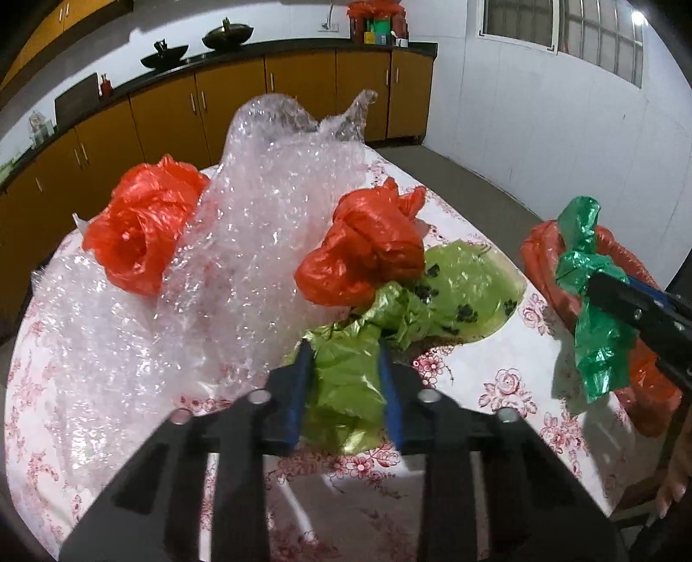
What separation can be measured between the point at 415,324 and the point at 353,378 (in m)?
0.051

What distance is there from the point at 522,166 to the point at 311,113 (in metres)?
1.274

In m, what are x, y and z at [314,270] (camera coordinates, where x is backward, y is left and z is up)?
(-0.127, 0.015, 0.006)

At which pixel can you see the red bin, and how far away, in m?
(541, 242), 0.228 m

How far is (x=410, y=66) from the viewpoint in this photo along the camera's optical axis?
1298 millimetres

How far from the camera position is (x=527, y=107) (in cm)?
94.7

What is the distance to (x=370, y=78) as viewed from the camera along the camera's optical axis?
1.292 metres

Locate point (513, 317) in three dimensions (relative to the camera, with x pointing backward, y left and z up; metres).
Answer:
(-0.162, -0.120, -0.025)

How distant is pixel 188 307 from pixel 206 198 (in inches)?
2.01

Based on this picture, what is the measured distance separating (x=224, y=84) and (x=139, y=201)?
1440mm

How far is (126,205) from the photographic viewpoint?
0.089m

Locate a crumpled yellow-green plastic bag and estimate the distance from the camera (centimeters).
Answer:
[467, 281], 15.7 centimeters

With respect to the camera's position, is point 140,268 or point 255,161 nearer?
point 140,268

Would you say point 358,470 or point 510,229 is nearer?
point 358,470

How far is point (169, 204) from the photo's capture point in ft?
0.342

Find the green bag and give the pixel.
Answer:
[597, 346]

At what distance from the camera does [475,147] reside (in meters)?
1.420

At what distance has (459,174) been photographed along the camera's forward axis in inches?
59.15

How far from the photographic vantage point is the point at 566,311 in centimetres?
16.3

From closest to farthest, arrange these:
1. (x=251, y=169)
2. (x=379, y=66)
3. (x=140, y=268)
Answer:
(x=140, y=268)
(x=251, y=169)
(x=379, y=66)

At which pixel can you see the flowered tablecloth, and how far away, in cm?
(498, 389), 12.8 cm
